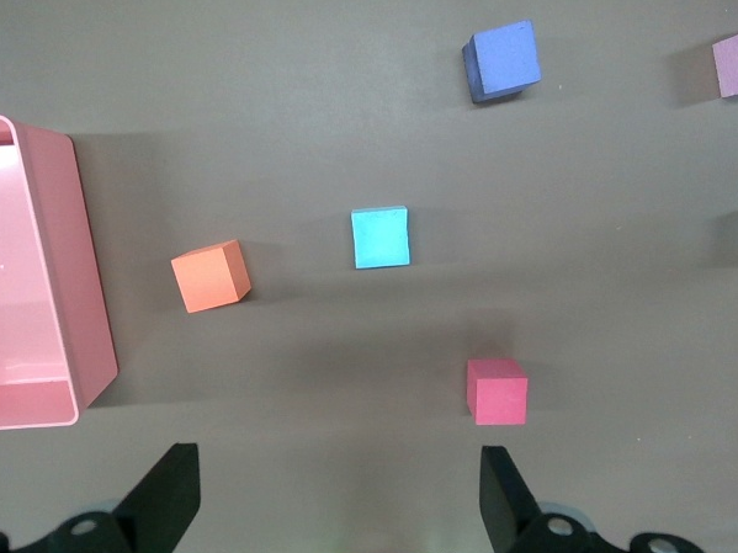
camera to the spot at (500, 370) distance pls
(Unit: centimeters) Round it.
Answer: 57 centimeters
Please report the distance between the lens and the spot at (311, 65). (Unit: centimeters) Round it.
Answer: 53 centimeters
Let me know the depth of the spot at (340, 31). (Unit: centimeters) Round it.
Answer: 52 centimeters
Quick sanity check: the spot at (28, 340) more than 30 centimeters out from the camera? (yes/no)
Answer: yes
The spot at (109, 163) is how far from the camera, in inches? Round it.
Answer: 22 inches
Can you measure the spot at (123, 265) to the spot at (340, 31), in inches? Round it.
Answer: 15 inches
